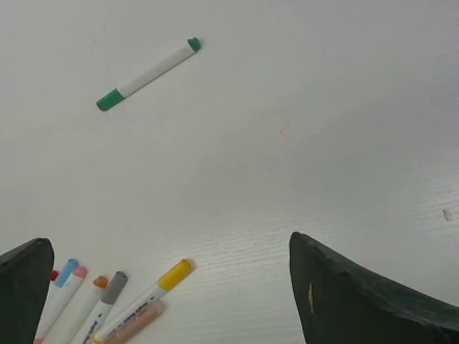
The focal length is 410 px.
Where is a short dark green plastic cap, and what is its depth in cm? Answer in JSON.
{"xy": [113, 98], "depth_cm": 40.9}
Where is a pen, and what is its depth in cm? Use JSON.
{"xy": [183, 267], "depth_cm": 33.9}
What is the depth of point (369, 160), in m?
0.281
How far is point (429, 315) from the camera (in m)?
0.075
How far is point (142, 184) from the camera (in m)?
0.382
